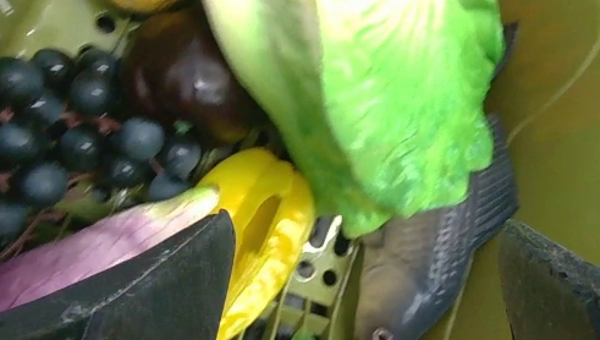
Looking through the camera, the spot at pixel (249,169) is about 25 cm away.
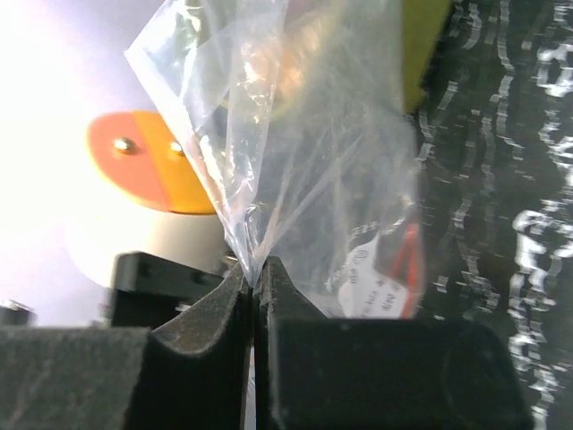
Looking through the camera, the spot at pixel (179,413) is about 5 cm away.
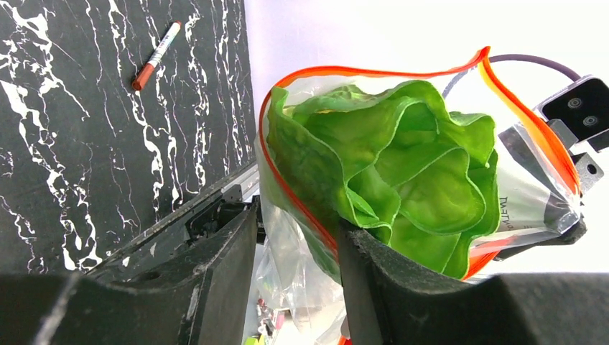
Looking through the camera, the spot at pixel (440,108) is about 14 cm away.
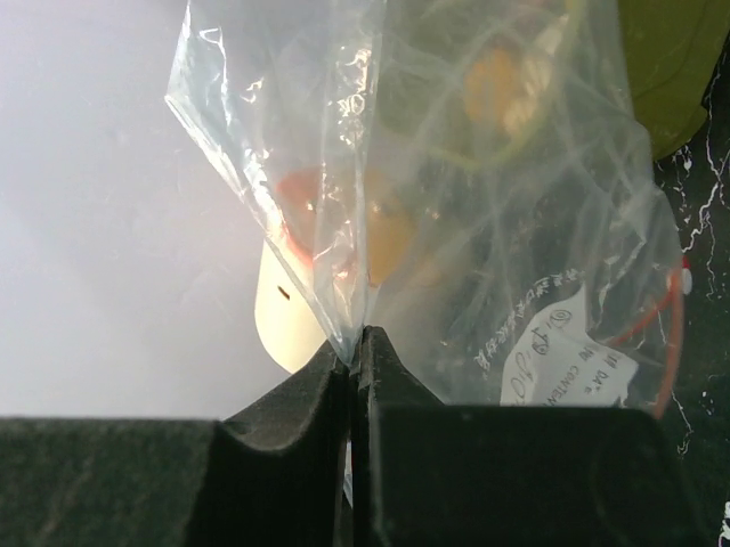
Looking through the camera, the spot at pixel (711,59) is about 32 cm away.
